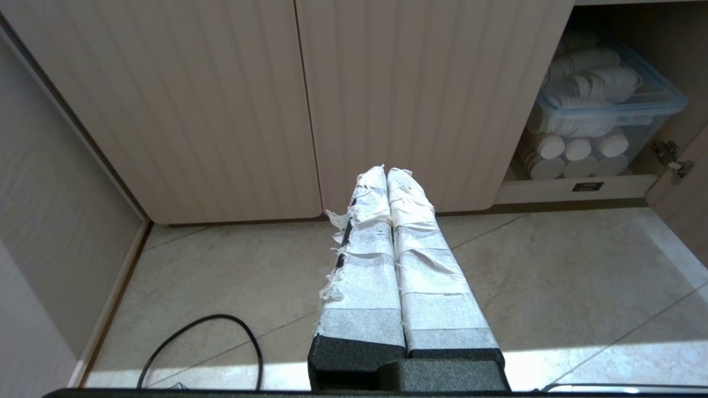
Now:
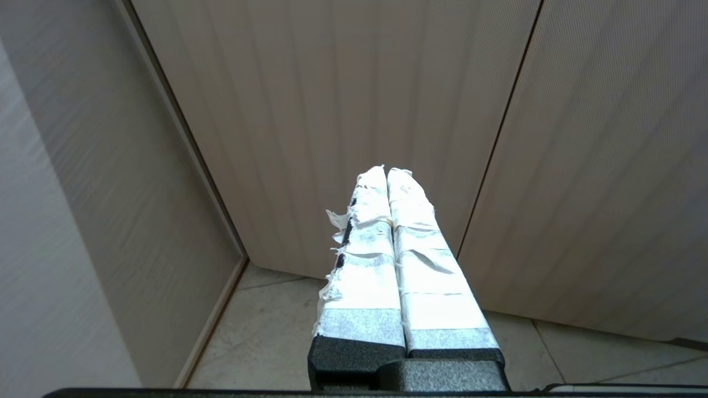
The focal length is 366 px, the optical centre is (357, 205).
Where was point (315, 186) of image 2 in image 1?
[183, 122]
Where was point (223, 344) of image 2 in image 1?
[136, 294]
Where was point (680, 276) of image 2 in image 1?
[468, 144]
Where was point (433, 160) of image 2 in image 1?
[264, 77]
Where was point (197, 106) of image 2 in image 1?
[59, 60]
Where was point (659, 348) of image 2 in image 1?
[491, 218]
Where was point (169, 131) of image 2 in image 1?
[38, 94]
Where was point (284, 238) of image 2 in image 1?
[174, 185]
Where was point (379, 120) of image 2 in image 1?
[213, 48]
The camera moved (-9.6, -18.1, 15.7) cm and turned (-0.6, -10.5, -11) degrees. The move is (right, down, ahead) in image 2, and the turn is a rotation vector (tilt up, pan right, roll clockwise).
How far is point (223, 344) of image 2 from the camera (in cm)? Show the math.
Match in image 1: (136, 294)
Lens distortion: small
Without the rotation = (136, 294) rotated by (0.6, 10.5, 11) degrees = (208, 249)
Shift in y = 249 − 344 = -95 px
Pixels from centre = 249 − 205 = 44 px
Depth = (focal length × move down − pixels from centre × move ahead) ÷ shift = (366 × (-18.1) − 44 × 15.7) ÷ (-95) = (-6624.6 − 690.8) ÷ (-95) = -7315.4 ÷ (-95) = 77.0 cm
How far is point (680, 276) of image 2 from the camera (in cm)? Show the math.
Match in image 1: (468, 144)
Lens distortion: small
Without the rotation = (468, 144) rotated by (0.6, 10.5, 11) degrees = (558, 166)
Shift in x = 558 − 680 = -122 px
Pixels from centre = 558 − 357 = 201 px
Depth = (focal length × move right − pixels from centre × move ahead) ÷ shift = (366 × (-9.6) − 201 × 15.7) ÷ (-122) = (-3513.6 − 3155.7) ÷ (-122) = -6669.3 ÷ (-122) = 54.7 cm
